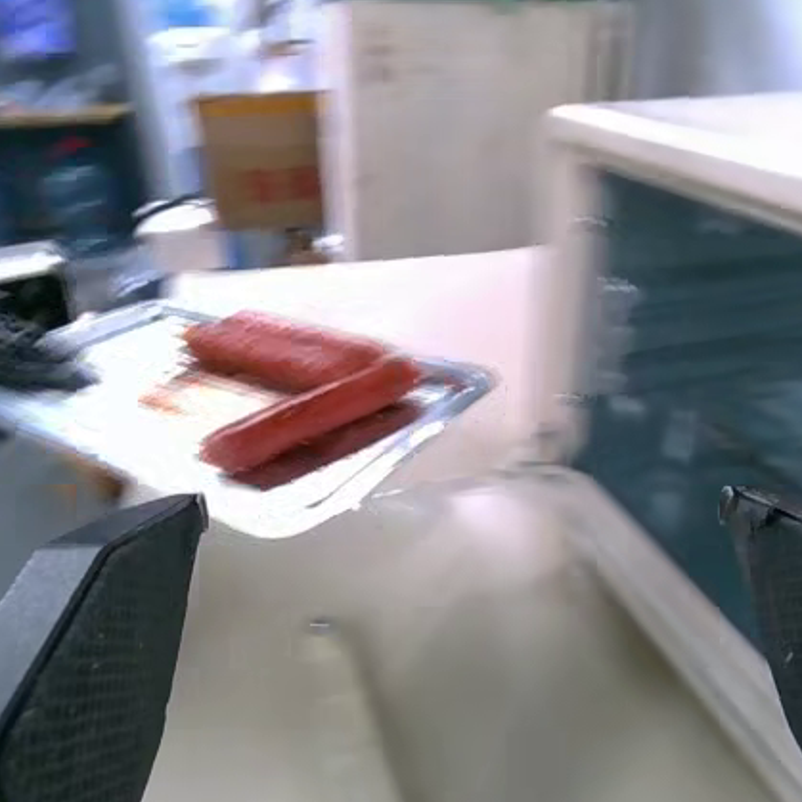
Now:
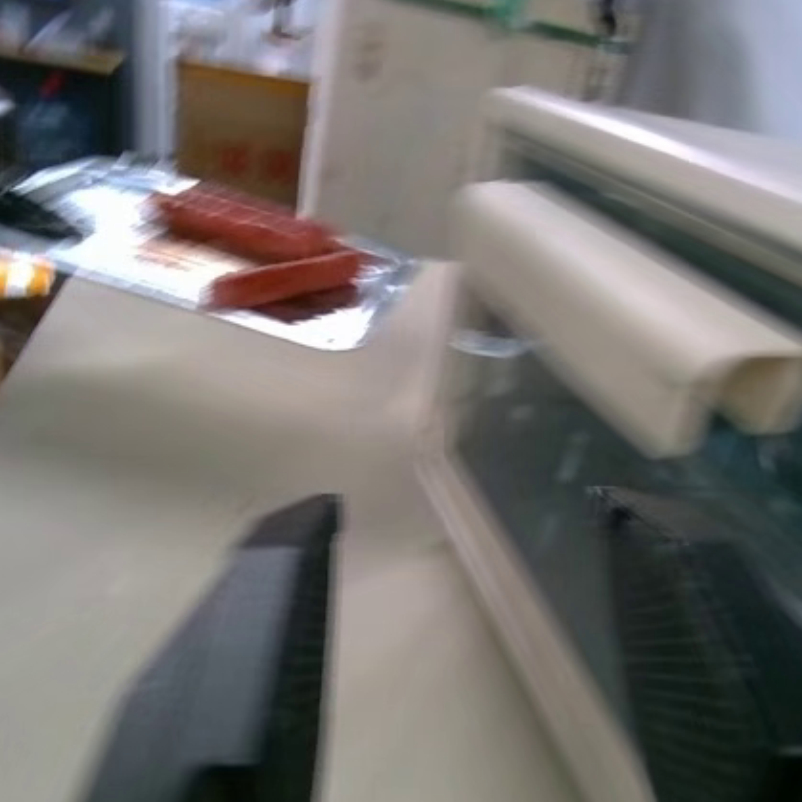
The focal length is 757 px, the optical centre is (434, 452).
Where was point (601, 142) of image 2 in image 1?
[690, 155]
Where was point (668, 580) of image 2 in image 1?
on the gripper
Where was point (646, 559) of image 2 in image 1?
on the gripper
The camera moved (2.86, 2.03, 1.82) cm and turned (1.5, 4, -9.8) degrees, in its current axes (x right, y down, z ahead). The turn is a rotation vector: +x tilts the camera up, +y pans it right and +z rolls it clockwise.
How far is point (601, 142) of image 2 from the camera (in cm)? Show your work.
In image 1: (690, 155)
Lens distortion: small
Without the rotation = (690, 155) rotated by (-1.5, -4, 9.8) degrees = (674, 226)
Parallax in y = 226 - 142 = 84 px
Pixels from centre = 226 - 452 = -226 px
Depth = (focal length * move down - pixels from centre * move ahead) / parallax = (757 * 2.03 - (-226) * 1.82) / 84 = (1536.71 - (-411.32)) / 84 = 1948.03 / 84 = 23.2 cm
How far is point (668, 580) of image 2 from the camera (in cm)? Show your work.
In image 1: it moves with the camera, so can't triangulate
Estimated depth ~ 7.6 cm
